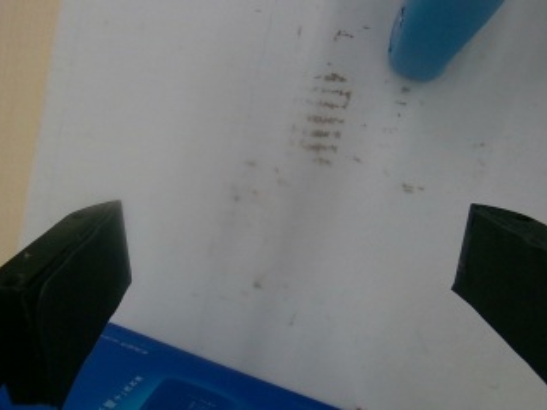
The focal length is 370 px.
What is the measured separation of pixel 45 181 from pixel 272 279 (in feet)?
0.78

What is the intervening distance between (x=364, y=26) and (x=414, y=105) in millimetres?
72

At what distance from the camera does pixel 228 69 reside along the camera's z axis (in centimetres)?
30.9

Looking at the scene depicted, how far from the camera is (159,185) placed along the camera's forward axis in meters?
0.33

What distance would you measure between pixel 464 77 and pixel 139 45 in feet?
0.88

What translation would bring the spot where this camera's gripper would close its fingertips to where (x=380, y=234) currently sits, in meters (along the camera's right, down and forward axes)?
(0.079, 0.016, 0.182)

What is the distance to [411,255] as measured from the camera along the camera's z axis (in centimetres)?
29.3

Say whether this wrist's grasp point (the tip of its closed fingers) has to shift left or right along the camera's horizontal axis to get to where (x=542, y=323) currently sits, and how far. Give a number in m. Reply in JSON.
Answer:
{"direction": "right", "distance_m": 0.045}

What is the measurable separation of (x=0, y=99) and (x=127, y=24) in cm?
17.3

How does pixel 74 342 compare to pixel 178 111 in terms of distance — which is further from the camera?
pixel 178 111

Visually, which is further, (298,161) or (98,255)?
(298,161)

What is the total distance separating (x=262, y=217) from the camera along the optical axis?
1.022 feet

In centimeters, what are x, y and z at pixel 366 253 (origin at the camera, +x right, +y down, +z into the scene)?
(7.3, 3.9, 29.9)

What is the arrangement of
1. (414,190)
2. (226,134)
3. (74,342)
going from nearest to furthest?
1. (74,342)
2. (414,190)
3. (226,134)

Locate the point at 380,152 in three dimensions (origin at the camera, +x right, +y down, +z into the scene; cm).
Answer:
(8.2, -4.0, 29.2)

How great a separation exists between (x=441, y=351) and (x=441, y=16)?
236mm

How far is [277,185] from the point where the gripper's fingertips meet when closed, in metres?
0.20

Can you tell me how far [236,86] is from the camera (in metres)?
0.31

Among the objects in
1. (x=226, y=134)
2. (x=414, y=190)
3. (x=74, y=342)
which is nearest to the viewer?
(x=74, y=342)

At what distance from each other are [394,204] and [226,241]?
0.459ft

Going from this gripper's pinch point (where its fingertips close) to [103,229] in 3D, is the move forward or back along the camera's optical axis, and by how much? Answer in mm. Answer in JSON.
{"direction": "back", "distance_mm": 32}

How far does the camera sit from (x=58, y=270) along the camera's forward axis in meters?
0.07

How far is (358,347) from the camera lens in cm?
30.4

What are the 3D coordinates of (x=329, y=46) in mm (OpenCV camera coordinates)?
(43, -125, 294)

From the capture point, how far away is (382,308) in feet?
0.98

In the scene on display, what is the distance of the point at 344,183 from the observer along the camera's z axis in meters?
0.30
